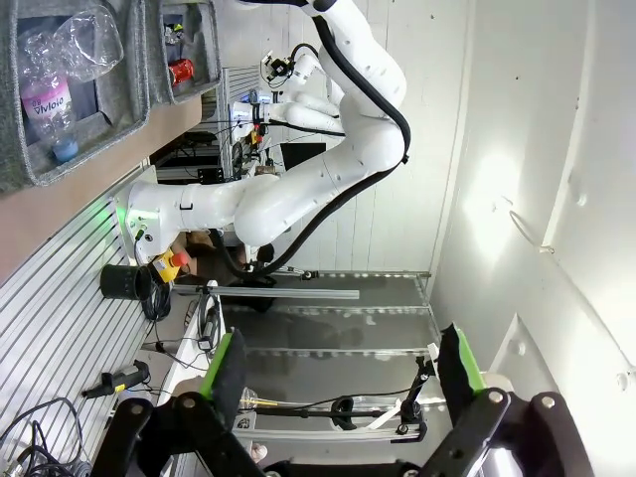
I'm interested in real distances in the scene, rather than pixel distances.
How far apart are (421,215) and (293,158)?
166.6cm

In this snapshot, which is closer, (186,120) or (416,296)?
(186,120)

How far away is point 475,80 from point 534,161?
1304 millimetres

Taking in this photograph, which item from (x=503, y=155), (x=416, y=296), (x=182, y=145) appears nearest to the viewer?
(x=182, y=145)

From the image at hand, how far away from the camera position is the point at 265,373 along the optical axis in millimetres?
3074

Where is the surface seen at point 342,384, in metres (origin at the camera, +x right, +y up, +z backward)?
(0.183, -1.218, -2.990)

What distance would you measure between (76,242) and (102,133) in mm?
286

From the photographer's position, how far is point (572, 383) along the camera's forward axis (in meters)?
1.53

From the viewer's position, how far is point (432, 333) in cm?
348.7

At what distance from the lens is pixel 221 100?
69.45 inches

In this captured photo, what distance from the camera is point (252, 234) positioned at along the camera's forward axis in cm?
78.6

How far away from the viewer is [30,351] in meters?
0.45

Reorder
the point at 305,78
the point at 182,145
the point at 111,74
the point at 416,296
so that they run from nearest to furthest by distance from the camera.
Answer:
the point at 111,74 → the point at 305,78 → the point at 182,145 → the point at 416,296

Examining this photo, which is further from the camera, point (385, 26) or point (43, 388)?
point (385, 26)

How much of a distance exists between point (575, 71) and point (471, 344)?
2323 millimetres

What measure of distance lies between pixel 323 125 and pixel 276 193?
1236mm

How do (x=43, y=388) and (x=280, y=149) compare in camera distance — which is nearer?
(x=43, y=388)

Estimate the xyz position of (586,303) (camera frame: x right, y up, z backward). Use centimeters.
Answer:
(139.6, -31.0, -151.7)

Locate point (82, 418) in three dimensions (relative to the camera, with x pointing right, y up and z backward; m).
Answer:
(-0.504, -0.368, -0.578)

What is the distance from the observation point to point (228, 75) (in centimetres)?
185.6

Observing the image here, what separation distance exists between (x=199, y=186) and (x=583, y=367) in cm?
195.5

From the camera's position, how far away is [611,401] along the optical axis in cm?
118.9

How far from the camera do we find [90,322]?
26.02 inches
